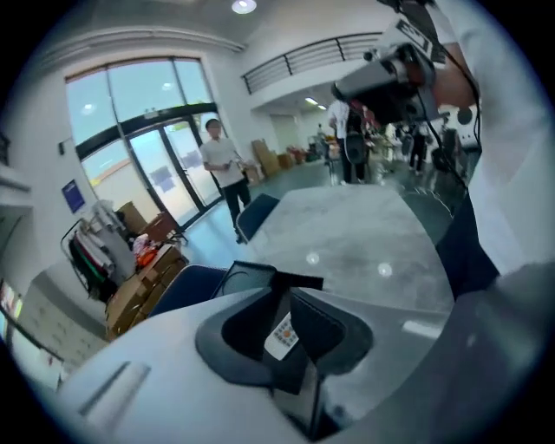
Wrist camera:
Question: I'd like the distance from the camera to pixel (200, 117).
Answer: ~247.4 cm

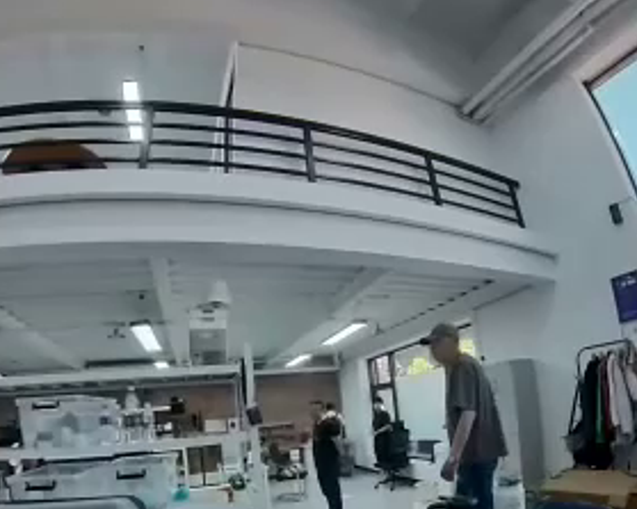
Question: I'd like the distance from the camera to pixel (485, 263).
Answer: ~294.8 cm

